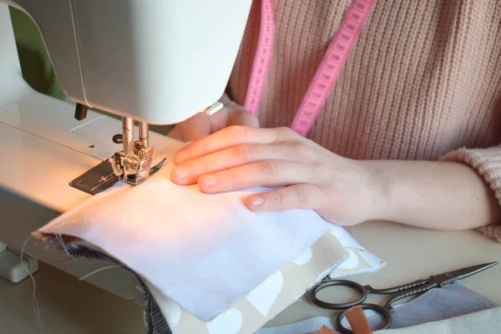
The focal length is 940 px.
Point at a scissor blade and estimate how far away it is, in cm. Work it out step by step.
Position in the image: (461, 273)
Edge pixels: (432, 280), (497, 262)
Span in the image = sqrt((497 - 432)^2 + (280 - 262)^2) = 67 px
True span: about 4.5 cm
Distance = focal length * true span / span in the image = 940 * 4.5 / 67 = 63.1 cm
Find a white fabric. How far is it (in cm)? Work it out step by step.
Position in the image: (190, 239)
Edge pixels: (45, 226), (308, 246)
Span in the image = sqrt((308 - 45)^2 + (246 - 226)^2) = 264 px
True span: about 15.8 cm
Distance = focal length * true span / span in the image = 940 * 15.8 / 264 = 56.3 cm
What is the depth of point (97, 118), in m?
0.69
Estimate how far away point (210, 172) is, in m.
0.62
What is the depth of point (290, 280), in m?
0.59
